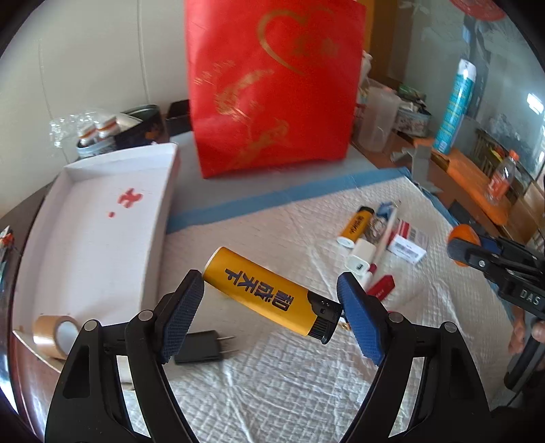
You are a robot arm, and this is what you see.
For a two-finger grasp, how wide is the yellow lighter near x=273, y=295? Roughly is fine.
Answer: In reality, the yellow lighter near x=273, y=295 is 2 centimeters wide.
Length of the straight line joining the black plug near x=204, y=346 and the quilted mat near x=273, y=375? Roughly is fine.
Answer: The black plug near x=204, y=346 and the quilted mat near x=273, y=375 sit about 6 centimeters from each other.
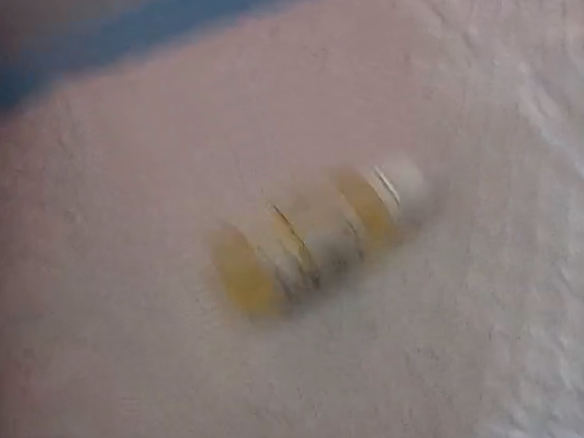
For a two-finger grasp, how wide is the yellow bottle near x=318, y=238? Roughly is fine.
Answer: In reality, the yellow bottle near x=318, y=238 is 2 centimeters wide.
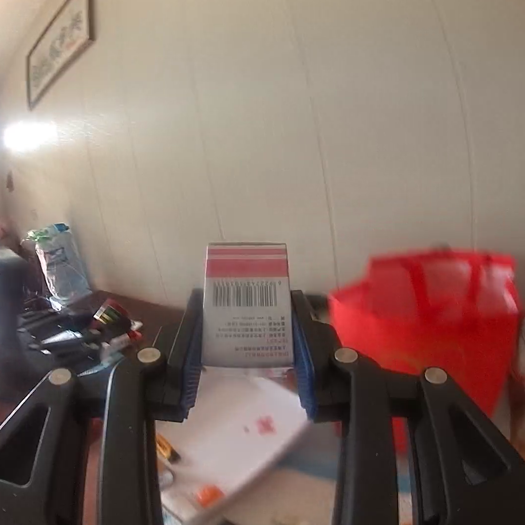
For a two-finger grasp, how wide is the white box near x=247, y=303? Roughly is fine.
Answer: In reality, the white box near x=247, y=303 is 3 centimeters wide.
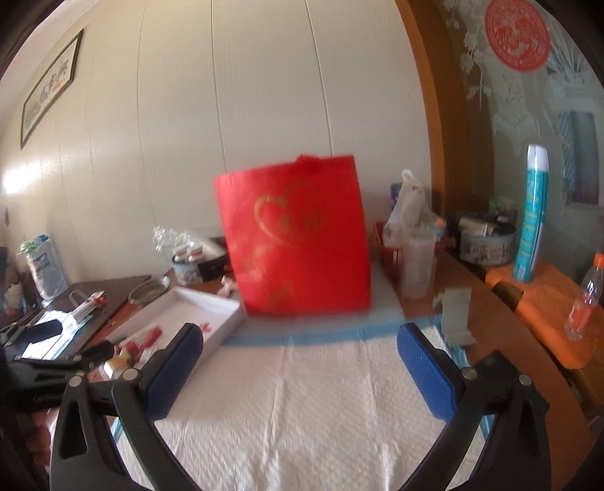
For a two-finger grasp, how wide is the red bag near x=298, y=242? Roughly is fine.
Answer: In reality, the red bag near x=298, y=242 is 25 centimeters wide.
